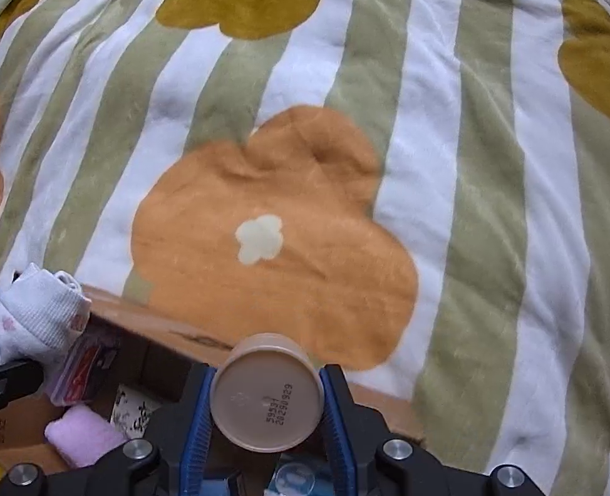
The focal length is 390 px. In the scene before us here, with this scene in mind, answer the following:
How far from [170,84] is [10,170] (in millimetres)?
246

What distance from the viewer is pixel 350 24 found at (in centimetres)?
40.9

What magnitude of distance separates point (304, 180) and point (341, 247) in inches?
2.93

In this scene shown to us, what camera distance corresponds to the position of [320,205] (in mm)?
344

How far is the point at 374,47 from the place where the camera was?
397 mm

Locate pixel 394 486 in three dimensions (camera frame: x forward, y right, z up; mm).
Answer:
(67, 20, -48)

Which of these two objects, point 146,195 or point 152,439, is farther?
point 146,195

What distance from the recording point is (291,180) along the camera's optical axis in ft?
1.17

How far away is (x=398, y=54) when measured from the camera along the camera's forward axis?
1.284 feet

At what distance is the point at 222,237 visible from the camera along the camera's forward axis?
340 mm

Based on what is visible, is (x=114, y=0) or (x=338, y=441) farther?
(x=114, y=0)

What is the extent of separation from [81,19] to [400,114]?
48.5 cm

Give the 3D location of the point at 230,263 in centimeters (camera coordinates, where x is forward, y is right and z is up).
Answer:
(33.1, -6.5, -1.3)

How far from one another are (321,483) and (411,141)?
1.015ft

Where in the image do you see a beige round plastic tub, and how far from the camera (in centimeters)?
(267, 400), 10.4 centimeters

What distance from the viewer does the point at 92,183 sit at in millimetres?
371

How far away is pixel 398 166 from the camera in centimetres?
34.9

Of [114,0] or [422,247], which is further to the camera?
[114,0]
